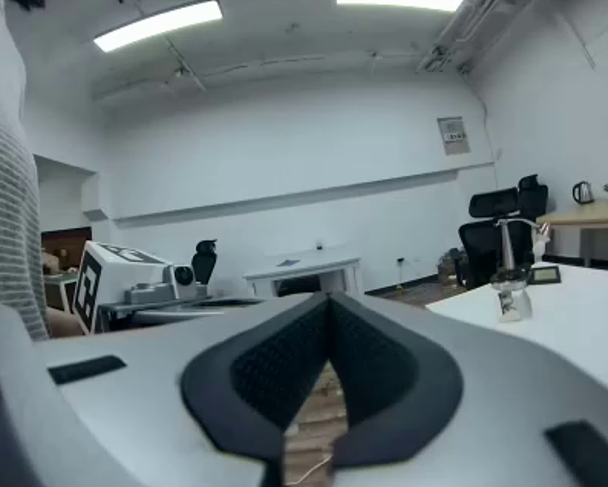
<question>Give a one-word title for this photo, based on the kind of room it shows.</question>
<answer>Workspace</answer>
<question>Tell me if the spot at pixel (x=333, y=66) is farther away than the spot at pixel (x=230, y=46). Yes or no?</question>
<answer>Yes</answer>
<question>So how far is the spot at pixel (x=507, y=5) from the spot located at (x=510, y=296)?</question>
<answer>3.26 meters</answer>
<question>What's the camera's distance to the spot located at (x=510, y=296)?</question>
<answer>0.61 meters</answer>
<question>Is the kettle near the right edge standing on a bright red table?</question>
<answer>No, the table is light brown.</answer>
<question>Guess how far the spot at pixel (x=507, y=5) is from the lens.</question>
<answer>1.11 meters</answer>
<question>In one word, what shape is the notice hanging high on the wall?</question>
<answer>Rectangular</answer>
